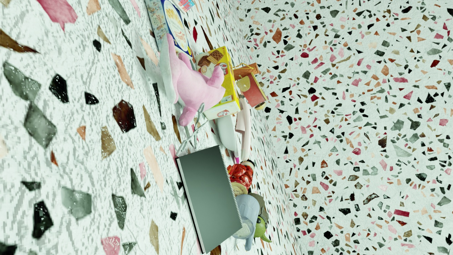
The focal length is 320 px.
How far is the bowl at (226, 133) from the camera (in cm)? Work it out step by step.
Opposite edges: (225, 116), (232, 151)
Real size: about 11.8 cm
Size in pixels = sqrt((232 - 225)^2 + (151 - 116)^2) = 36 px
Depth = focal length * real size / size in pixels = 320 * 11.8 / 36 = 104.9 cm
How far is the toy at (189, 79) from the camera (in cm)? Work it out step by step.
Opposite edges: (167, 33), (185, 126)
Real size: about 21.8 cm
Size in pixels = sqrt((185 - 167)^2 + (126 - 33)^2) = 95 px
Depth = focal length * real size / size in pixels = 320 * 21.8 / 95 = 73.4 cm
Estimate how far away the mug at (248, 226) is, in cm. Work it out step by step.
Opposite edges: (250, 195), (245, 249)
Real size: about 15.4 cm
Size in pixels = sqrt((250 - 245)^2 + (249 - 195)^2) = 54 px
Depth = focal length * real size / size in pixels = 320 * 15.4 / 54 = 91.3 cm
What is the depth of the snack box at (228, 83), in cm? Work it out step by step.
Opposite edges: (209, 51), (223, 116)
Real size: about 21.4 cm
Size in pixels = sqrt((223 - 209)^2 + (116 - 51)^2) = 66 px
Depth = focal length * real size / size in pixels = 320 * 21.4 / 66 = 103.8 cm
